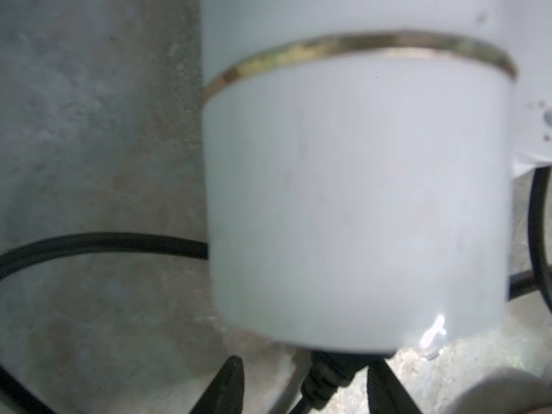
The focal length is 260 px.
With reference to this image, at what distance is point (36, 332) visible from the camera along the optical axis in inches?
3.94

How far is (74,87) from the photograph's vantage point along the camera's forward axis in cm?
9.7

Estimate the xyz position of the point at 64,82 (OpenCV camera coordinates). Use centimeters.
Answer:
(-6.9, -3.8, 9.7)

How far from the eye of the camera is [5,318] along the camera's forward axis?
10.0 cm

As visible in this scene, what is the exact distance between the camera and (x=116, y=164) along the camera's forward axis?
9.8 centimetres

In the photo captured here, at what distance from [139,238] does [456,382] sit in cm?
14.2

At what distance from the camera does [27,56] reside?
0.096 metres

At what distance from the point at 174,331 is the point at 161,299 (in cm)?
1.2

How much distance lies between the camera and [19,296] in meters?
0.099

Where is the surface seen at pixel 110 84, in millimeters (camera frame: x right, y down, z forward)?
(-55, -39, 97)

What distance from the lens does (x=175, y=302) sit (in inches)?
3.98

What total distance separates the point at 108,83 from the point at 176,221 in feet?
0.159

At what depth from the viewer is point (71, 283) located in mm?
100

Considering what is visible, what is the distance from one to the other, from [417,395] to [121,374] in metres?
0.119
